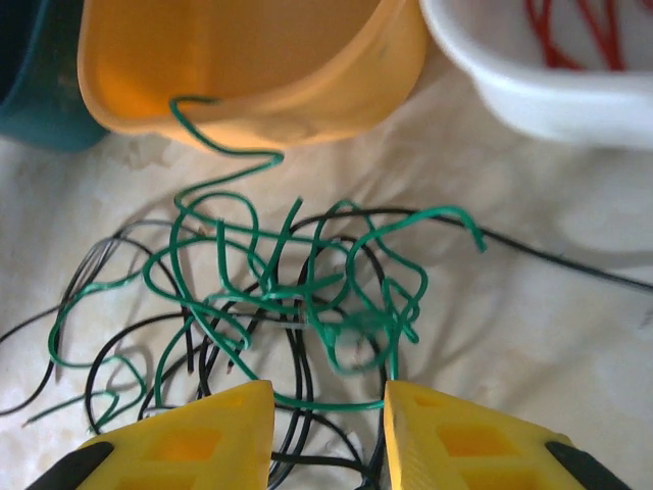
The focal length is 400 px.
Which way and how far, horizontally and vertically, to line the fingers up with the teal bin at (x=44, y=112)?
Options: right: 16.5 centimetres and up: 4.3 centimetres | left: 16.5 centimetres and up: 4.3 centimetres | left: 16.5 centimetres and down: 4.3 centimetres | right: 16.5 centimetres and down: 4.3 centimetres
left: 16.5 centimetres and up: 4.3 centimetres
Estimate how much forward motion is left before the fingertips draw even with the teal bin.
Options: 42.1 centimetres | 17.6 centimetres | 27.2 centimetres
17.6 centimetres
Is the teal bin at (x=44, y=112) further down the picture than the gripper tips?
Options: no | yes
no
